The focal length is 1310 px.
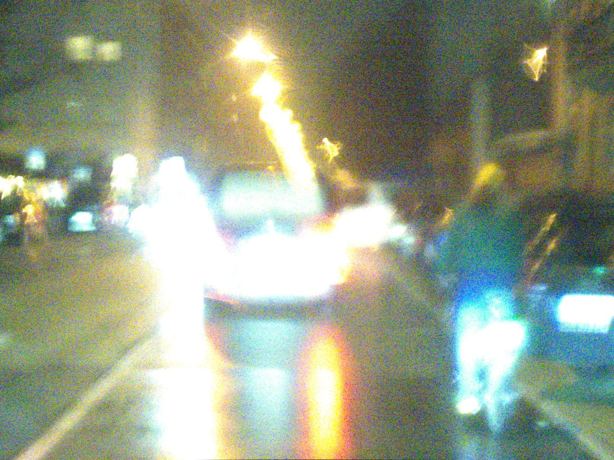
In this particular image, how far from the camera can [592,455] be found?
819 cm

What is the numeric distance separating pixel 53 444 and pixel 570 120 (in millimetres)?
38455

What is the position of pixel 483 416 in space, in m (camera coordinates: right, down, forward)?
(1.19, 1.25, 8.88)

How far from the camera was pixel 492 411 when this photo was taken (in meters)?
8.87

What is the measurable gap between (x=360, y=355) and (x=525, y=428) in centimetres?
457

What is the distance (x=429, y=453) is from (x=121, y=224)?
42643 mm

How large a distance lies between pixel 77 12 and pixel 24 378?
67.9 metres

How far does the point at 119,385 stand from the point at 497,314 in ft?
11.1

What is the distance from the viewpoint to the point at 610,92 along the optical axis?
35.3 m

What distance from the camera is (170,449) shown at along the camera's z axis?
8.18m

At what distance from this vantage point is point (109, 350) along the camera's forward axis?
13.1m

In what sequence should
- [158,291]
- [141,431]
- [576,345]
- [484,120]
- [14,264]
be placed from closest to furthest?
[141,431], [576,345], [158,291], [14,264], [484,120]

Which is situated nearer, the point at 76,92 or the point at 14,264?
the point at 14,264

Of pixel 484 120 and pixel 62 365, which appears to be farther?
pixel 484 120

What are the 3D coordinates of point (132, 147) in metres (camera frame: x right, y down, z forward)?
(-10.26, -4.81, 77.20)

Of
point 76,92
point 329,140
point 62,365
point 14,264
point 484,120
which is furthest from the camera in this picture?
point 76,92

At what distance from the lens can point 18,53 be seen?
7691cm

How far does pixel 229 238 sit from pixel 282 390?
209 centimetres

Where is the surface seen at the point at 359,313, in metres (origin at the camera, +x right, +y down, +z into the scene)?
(0.69, 1.08, 17.05)

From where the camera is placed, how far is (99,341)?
13.6 metres

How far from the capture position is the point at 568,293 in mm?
9814

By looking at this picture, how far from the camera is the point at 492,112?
69656 millimetres

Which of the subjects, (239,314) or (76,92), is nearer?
(239,314)
